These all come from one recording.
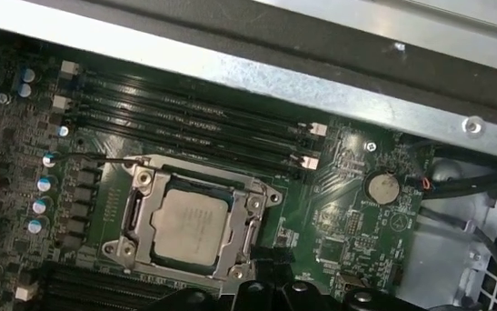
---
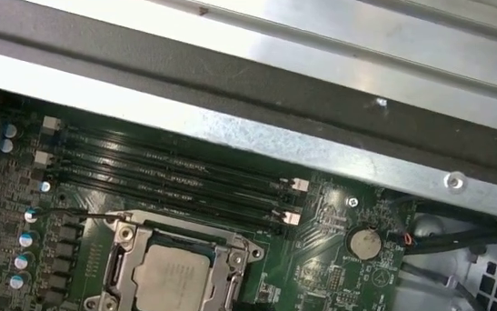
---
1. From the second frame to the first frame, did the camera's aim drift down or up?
down
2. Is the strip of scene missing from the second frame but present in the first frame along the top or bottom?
bottom
